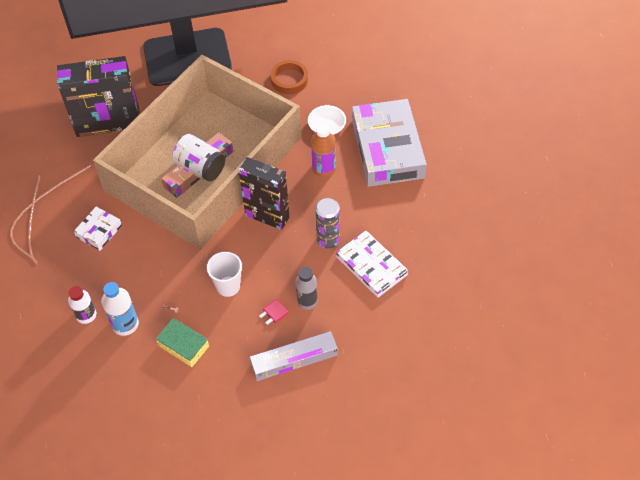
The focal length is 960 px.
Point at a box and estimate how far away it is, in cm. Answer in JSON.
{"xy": [97, 228], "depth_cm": 220.8}
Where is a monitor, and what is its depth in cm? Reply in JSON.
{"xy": [164, 48], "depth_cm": 254.2}
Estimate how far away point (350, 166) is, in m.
2.33
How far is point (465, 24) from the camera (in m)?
2.58
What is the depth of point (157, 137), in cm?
237.0
